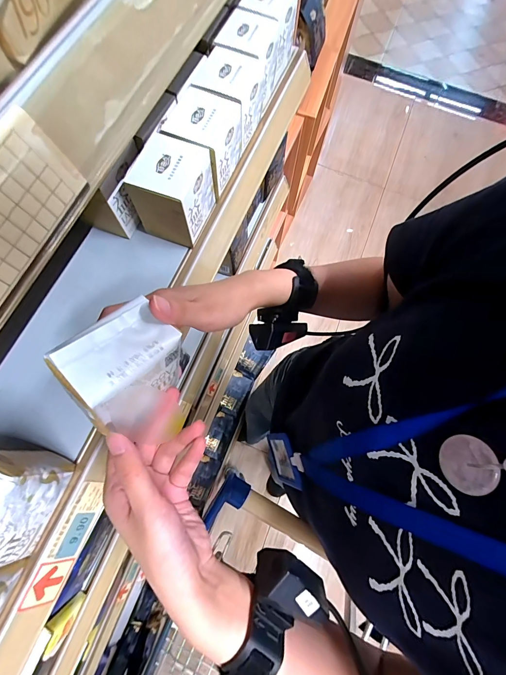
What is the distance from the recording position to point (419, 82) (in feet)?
6.505

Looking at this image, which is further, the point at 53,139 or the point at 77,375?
the point at 77,375

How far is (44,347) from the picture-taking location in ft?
1.168

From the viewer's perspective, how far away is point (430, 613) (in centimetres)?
17.5

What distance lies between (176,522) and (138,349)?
0.396 ft

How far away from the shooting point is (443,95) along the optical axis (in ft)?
6.444

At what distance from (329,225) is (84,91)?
5.217 ft

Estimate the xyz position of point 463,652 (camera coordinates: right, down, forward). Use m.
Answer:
(0.104, 0.156, 0.159)

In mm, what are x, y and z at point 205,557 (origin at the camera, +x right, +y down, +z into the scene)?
(-36, 165, 241)

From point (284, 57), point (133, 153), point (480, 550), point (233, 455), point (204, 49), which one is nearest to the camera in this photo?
point (480, 550)

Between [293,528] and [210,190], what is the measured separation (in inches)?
16.57

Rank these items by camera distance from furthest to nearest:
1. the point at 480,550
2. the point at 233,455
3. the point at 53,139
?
1. the point at 233,455
2. the point at 480,550
3. the point at 53,139

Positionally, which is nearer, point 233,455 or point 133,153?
point 133,153

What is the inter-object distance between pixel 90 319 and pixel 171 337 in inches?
7.64

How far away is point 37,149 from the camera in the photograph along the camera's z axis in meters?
0.127

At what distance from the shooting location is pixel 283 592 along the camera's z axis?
0.233 metres

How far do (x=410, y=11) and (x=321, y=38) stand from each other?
62.35 inches

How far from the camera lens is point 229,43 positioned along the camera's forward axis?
37.1 cm

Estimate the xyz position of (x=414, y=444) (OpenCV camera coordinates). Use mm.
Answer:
(101, 67, 201)

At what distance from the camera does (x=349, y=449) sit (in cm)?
24.1

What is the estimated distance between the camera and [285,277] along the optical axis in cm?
32.3

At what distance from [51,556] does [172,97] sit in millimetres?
472

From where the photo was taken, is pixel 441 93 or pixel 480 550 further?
pixel 441 93
